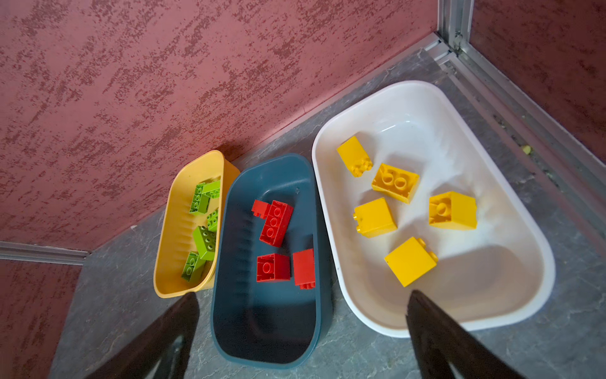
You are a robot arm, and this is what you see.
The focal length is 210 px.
1. Does the yellow lego at (453, 208) fall outside a 8.7 centimeters radius around the gripper's fingertips?
yes
2. Should the gripper move right or left so that it ends up farther from the white container at (489, 282)?
left
3. Is moving left what the small red lego at (272, 265) must do to come in line with the stationary gripper?
no
